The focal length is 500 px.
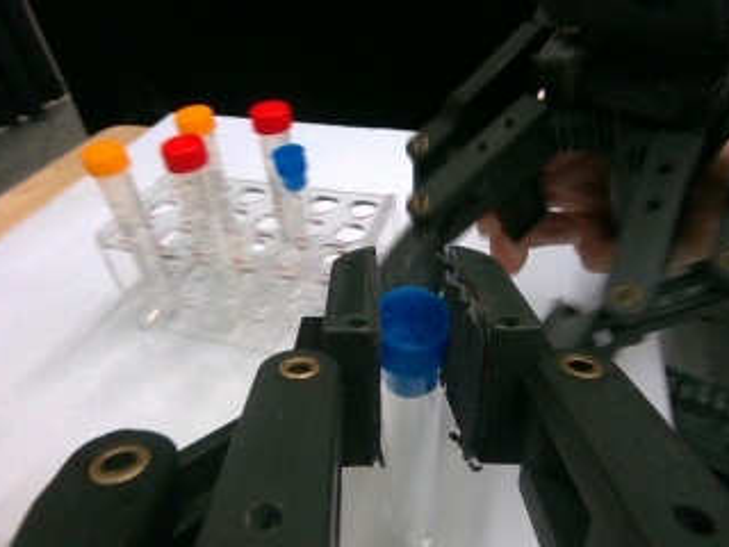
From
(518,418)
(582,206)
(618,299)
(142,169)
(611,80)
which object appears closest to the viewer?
(518,418)

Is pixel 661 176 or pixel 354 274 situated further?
pixel 661 176

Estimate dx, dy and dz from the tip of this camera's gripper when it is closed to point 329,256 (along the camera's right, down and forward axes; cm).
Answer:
(-2.8, -1.7, 14.5)

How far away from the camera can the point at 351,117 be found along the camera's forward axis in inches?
41.85

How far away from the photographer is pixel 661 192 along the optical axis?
117 millimetres

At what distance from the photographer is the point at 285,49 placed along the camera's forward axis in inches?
40.66

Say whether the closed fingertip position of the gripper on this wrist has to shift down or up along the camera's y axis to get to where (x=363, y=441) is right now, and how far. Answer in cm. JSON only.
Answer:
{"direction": "down", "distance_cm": 1.9}

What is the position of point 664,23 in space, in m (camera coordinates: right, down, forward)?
(0.076, -0.063, 0.124)

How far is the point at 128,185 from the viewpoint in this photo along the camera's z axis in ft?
0.854

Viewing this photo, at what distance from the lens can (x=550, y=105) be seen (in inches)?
5.76

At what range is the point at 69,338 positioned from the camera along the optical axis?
318 mm

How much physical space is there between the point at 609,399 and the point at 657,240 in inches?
2.58

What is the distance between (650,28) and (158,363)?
0.286 metres

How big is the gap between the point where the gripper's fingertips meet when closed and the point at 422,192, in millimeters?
48

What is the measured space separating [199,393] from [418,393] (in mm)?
218

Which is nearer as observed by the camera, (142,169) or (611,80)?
(611,80)

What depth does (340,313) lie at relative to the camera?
79mm

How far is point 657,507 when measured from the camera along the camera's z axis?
0.152 feet

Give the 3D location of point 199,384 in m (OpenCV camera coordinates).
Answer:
(-0.095, 0.063, 0.283)

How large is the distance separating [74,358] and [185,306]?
0.073 meters

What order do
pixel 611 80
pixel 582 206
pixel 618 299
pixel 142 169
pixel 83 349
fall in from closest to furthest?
pixel 618 299 < pixel 611 80 < pixel 582 206 < pixel 83 349 < pixel 142 169

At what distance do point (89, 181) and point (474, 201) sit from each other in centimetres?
44.5

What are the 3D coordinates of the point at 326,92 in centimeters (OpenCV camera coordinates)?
(-7.9, -38.4, 105.0)

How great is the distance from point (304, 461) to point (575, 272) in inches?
12.61

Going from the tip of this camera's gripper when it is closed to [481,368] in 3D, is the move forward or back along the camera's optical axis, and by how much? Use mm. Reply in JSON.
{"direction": "back", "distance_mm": 38}

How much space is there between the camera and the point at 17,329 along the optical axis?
1.073 ft

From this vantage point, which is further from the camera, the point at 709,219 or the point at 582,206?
the point at 582,206
